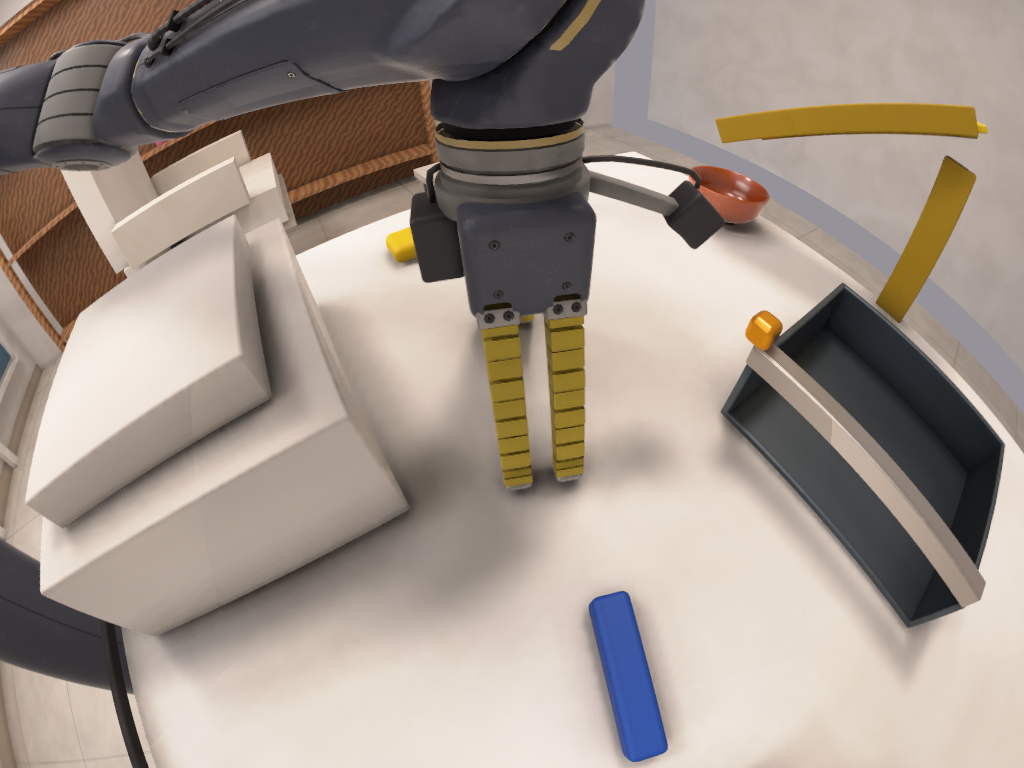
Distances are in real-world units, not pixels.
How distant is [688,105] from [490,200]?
4.082m

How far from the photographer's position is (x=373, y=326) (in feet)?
1.102

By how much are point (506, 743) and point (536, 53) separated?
0.286m

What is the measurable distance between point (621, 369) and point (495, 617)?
0.623 ft

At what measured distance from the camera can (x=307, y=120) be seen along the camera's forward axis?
1.825m

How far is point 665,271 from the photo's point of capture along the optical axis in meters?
0.368

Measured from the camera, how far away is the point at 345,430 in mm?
158

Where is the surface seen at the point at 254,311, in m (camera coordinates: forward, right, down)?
(0.195, -0.144, -0.040)

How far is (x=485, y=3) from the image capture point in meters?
0.077

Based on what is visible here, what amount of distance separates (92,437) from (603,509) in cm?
27.3

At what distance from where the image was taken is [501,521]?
226 millimetres

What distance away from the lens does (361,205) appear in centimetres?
227.5

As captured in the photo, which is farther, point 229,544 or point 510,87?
point 229,544

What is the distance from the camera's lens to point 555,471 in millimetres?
230

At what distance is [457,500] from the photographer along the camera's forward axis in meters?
0.235

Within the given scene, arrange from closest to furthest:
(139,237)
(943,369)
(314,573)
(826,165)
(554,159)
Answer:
(554,159)
(314,573)
(943,369)
(139,237)
(826,165)

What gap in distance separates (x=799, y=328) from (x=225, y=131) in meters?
2.634

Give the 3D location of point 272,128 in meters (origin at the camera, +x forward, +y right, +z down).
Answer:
(1.737, -1.371, -1.462)

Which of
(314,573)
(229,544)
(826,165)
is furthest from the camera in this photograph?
(826,165)

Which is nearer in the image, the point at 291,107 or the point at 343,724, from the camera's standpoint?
the point at 343,724

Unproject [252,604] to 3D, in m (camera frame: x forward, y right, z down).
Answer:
(0.190, -0.159, 0.135)

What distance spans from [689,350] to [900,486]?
191 mm

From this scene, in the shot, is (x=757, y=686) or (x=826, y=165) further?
(x=826, y=165)
